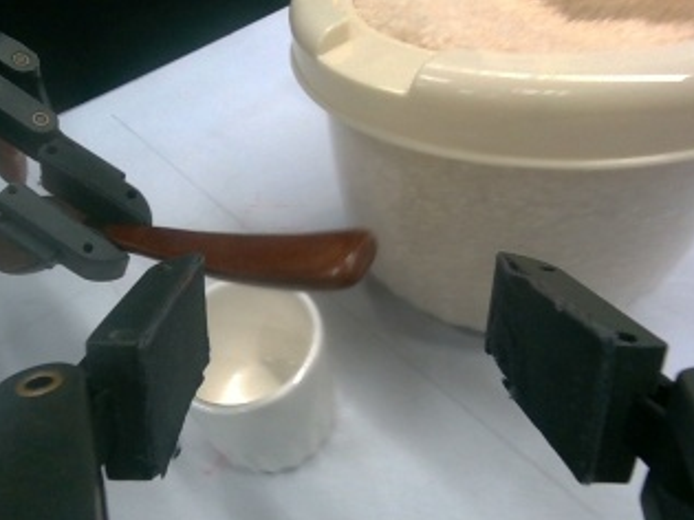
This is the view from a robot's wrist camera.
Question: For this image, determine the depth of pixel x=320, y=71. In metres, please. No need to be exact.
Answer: Approx. 0.17 metres

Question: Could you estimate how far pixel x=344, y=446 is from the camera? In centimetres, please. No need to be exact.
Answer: Approx. 22 centimetres

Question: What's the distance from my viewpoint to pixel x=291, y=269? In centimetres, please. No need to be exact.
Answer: Approx. 10 centimetres

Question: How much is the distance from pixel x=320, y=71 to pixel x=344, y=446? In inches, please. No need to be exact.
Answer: Approx. 6 inches

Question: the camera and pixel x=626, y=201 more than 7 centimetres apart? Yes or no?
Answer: Yes

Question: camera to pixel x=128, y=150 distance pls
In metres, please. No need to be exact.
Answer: Approx. 0.40 metres

